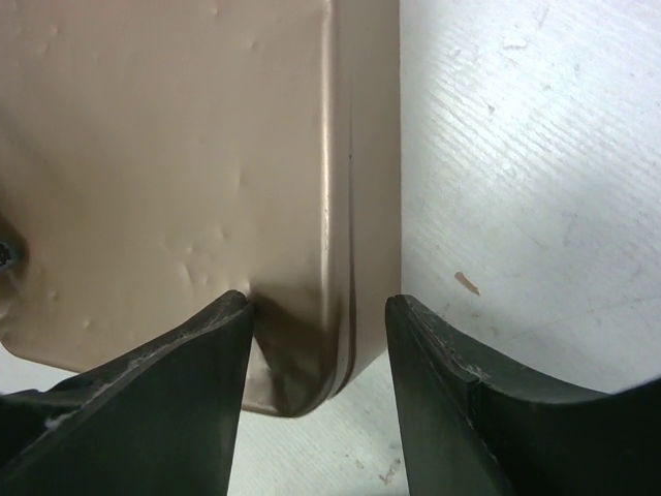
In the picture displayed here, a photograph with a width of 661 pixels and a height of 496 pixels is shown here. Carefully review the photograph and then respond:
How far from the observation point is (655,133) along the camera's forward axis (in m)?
0.15

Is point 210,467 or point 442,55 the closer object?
point 210,467

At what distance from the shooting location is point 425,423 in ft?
0.32

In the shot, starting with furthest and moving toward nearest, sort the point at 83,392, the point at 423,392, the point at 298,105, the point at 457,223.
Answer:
the point at 457,223, the point at 298,105, the point at 423,392, the point at 83,392

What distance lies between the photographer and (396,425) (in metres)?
0.20

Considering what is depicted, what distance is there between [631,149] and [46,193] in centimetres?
23.0

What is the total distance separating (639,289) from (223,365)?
0.14 meters

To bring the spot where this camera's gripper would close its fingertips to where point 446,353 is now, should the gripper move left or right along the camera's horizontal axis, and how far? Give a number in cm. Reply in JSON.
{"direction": "right", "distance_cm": 2.8}

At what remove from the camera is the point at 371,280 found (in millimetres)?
161

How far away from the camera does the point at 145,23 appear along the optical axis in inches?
6.28

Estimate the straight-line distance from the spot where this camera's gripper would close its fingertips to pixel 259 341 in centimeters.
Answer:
2.3

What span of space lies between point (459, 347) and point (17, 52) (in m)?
0.22

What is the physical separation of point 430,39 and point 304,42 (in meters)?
0.07

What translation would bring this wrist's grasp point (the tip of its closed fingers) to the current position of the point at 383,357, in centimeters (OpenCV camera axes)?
(2.8, 3.1, 5.4)

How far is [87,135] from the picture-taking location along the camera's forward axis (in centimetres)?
17.7

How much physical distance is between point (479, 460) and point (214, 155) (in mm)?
123

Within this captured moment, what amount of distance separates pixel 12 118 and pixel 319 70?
153 millimetres

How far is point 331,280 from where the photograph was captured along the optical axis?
0.445 ft

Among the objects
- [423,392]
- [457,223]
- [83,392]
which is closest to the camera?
[83,392]

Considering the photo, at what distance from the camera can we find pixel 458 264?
18.5 centimetres

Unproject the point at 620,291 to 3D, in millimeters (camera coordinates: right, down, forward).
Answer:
(105, 16, 161)

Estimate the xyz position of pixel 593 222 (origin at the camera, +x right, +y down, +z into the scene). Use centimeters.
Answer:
(9.6, -0.9, 16.2)

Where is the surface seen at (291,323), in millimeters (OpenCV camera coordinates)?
(-12, 24, 141)

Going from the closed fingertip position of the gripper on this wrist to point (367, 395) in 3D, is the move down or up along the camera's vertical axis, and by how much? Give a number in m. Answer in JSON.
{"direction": "down", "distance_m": 0.050}

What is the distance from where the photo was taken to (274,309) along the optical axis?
144 millimetres

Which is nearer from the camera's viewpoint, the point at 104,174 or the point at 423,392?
the point at 423,392

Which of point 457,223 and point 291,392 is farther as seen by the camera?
point 457,223
